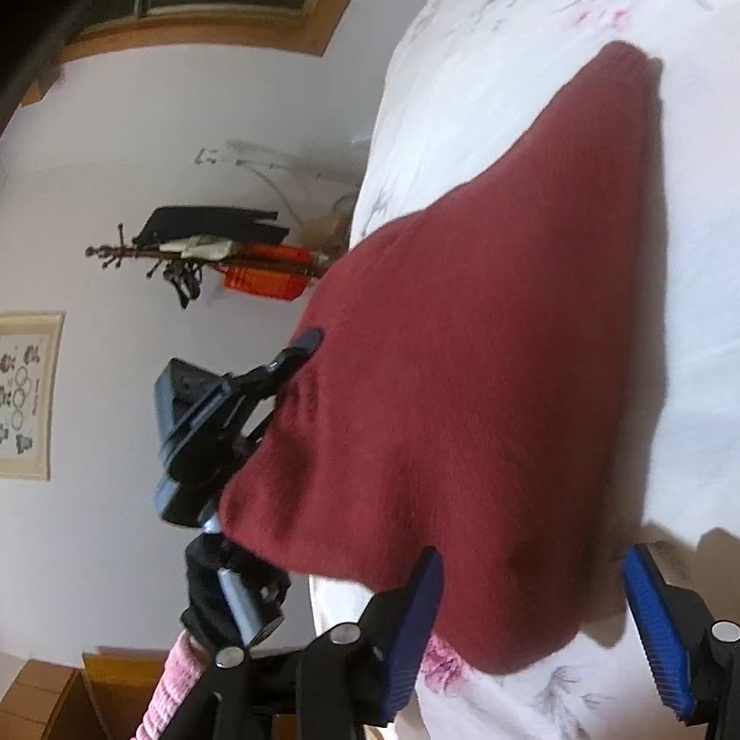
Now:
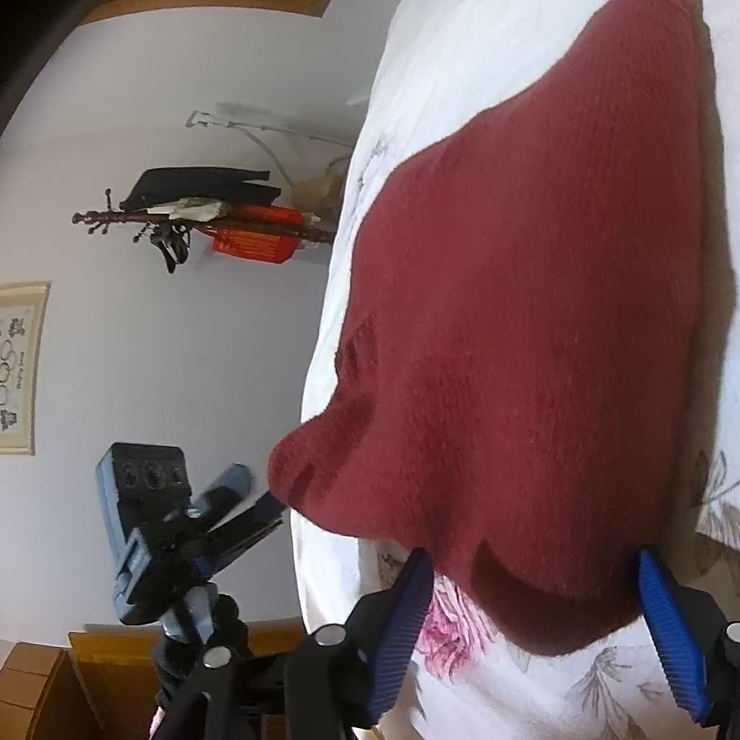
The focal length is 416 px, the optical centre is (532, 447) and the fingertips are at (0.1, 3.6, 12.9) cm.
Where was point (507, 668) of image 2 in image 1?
[488, 682]
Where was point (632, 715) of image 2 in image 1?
[579, 720]
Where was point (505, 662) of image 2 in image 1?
[485, 678]
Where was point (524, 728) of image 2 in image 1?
[502, 732]
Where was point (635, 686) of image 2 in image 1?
[580, 697]
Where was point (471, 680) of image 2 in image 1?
[461, 693]
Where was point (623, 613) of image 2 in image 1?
[563, 636]
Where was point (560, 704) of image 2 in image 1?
[526, 711]
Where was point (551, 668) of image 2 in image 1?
[518, 681]
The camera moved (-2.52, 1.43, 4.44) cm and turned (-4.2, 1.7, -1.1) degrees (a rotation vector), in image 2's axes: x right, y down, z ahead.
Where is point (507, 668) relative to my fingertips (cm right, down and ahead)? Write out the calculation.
In image 1: (488, 682)
Lens distortion: too large to triangulate
Depth: about 20.3 cm
Right of the camera: about -1.4 cm
Down from the camera: about 12.0 cm
Offset = (right, down, depth) - fingertips = (-1.4, 12.0, 20.3) - (0.1, 3.6, 12.9) = (-1.5, 8.4, 7.4) cm
Between the fingers? no
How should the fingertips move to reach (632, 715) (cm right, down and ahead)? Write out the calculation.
In image 1: (579, 720)
Lens distortion: too large to triangulate
Depth: about 14.2 cm
Right of the camera: about 4.1 cm
Down from the camera: about 11.1 cm
Offset = (right, down, depth) - fingertips = (4.1, 11.1, 14.2) - (0.1, 3.6, 12.9) = (4.0, 7.5, 1.3) cm
Between the fingers? no
